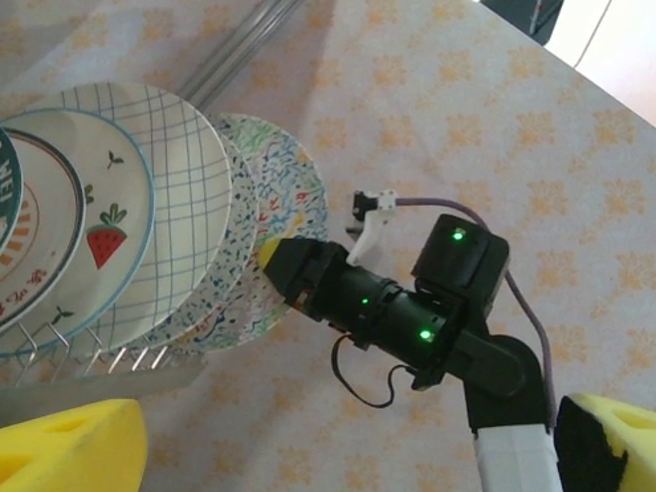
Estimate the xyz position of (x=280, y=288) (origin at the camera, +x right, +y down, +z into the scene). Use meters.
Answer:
(-0.042, 0.037, 0.468)

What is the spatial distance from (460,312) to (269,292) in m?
0.19

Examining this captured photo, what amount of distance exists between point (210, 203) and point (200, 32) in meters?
0.40

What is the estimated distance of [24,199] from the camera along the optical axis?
1.252 ft

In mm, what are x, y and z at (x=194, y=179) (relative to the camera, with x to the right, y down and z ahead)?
(-115, -57, 449)

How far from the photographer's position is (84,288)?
39.4cm

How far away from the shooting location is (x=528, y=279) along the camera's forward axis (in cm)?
66.7

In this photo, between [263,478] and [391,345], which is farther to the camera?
[263,478]

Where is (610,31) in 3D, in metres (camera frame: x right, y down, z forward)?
(1.260, -0.958, 2.241)

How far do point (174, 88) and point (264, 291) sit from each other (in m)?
0.41

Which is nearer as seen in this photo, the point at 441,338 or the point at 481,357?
the point at 481,357

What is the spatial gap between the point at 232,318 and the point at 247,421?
28.5 cm

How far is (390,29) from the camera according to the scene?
29.25 inches

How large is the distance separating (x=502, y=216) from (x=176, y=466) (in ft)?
1.87

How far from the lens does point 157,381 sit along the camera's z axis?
47.9 cm

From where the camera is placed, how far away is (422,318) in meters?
0.42

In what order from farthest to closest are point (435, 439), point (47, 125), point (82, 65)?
point (435, 439) → point (82, 65) → point (47, 125)

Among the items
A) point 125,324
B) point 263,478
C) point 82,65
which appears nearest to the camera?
point 125,324

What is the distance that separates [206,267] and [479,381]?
22.5 centimetres

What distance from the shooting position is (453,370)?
1.269 ft

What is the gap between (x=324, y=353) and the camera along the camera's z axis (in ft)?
2.37

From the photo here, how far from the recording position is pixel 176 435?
75.5cm

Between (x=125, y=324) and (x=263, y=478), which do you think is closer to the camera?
(x=125, y=324)
